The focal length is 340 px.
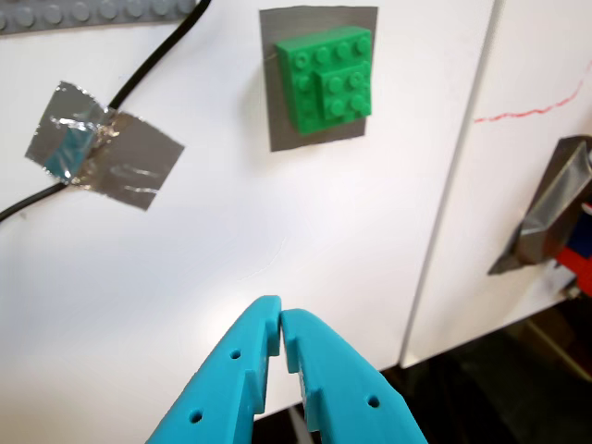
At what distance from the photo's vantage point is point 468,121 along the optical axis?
192mm

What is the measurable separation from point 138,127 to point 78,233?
0.06 m

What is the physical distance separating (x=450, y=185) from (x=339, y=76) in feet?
0.44

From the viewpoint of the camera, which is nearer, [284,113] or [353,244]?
[284,113]

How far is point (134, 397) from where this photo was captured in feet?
0.81

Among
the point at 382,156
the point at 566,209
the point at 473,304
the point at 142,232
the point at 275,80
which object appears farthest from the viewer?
the point at 473,304

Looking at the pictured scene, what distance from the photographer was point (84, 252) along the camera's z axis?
16.2 centimetres

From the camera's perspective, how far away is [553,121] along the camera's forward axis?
215mm

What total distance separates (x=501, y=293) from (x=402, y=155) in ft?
0.78

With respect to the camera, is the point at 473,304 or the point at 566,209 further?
the point at 473,304

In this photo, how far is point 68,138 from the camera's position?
0.13m

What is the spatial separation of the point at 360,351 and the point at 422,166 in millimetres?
192

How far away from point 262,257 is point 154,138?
0.299 ft

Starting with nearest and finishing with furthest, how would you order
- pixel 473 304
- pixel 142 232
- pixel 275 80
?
pixel 275 80
pixel 142 232
pixel 473 304

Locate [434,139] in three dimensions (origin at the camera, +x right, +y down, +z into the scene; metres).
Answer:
(0.082, -0.057, 0.192)

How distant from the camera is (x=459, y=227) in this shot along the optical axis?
25.3 centimetres

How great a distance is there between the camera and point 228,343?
0.10 m

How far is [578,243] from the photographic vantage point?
27.9 centimetres

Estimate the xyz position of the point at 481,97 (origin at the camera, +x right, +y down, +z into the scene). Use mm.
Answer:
(103, -77, 185)

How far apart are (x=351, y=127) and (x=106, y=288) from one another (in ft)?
0.49

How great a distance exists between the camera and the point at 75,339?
0.19m

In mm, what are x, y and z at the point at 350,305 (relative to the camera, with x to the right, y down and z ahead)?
(51, 49, 272)

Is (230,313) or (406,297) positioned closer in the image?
(230,313)
